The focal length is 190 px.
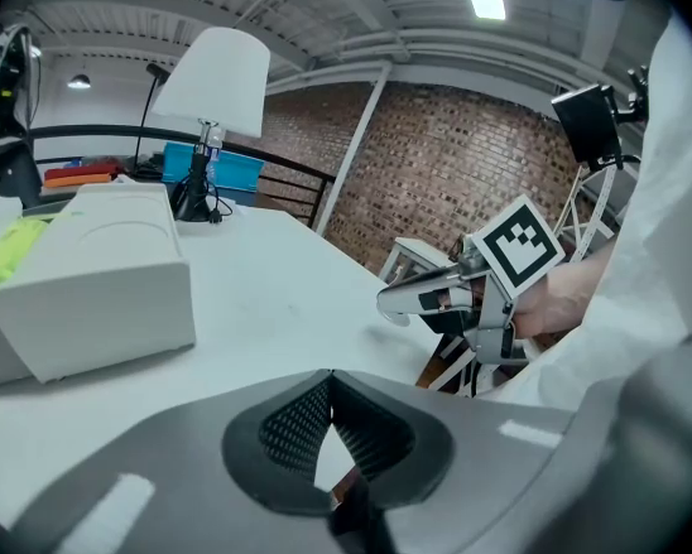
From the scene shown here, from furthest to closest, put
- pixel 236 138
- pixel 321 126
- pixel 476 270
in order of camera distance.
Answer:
pixel 236 138 > pixel 321 126 > pixel 476 270

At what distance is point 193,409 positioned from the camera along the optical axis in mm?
50

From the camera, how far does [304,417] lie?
0.075 m

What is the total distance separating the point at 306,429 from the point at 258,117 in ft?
1.471

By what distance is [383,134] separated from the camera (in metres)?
1.807

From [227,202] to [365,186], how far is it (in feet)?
6.293

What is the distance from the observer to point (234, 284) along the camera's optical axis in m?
0.222

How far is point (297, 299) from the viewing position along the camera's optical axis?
0.251 metres

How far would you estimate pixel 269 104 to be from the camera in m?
2.743

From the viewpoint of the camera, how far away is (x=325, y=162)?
2306 millimetres

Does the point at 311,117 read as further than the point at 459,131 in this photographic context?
Yes

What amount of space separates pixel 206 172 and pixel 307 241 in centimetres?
27.7

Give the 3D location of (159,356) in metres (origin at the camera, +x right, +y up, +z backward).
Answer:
(-0.148, -0.065, -0.106)

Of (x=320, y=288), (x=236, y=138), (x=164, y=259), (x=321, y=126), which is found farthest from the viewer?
(x=236, y=138)

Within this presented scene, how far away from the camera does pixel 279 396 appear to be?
7.0cm

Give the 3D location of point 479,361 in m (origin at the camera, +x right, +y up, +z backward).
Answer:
(0.150, -0.094, -0.182)

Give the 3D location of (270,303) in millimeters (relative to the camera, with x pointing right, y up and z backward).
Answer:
(-92, -33, -223)

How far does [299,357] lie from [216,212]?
0.359 m

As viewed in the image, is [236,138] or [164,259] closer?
[164,259]

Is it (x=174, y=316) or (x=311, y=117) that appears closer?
(x=174, y=316)

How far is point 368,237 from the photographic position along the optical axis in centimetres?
214.3

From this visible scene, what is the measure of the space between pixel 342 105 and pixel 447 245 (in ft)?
7.200

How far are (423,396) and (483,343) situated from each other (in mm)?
149
